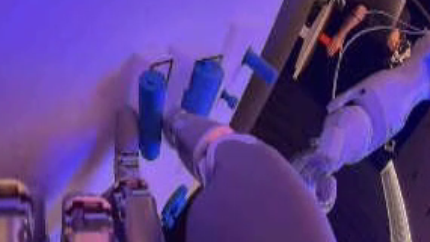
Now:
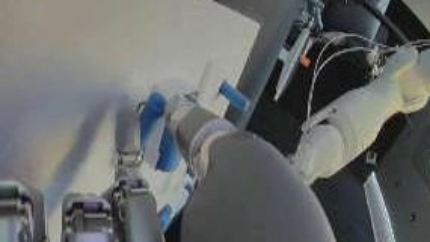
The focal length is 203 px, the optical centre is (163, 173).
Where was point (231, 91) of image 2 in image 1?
[256, 60]
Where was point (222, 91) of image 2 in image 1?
[247, 59]
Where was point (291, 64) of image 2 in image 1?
[311, 42]
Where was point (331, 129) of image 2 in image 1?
[359, 111]
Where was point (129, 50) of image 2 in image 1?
out of view
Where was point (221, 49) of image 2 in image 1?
[246, 10]
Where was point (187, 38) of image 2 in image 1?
out of view
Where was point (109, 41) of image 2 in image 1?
out of view
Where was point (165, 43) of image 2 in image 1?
out of view
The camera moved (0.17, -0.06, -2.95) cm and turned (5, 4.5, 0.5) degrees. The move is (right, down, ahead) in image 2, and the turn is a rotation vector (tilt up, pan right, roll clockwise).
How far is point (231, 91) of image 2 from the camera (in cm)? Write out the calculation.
Match in image 1: (256, 60)
Lens distortion: too large to triangulate
Estimated depth ≈ 25.5 cm
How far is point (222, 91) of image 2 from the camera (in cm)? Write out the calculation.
Match in image 1: (247, 59)
Lens distortion: too large to triangulate
Estimated depth ≈ 26.2 cm
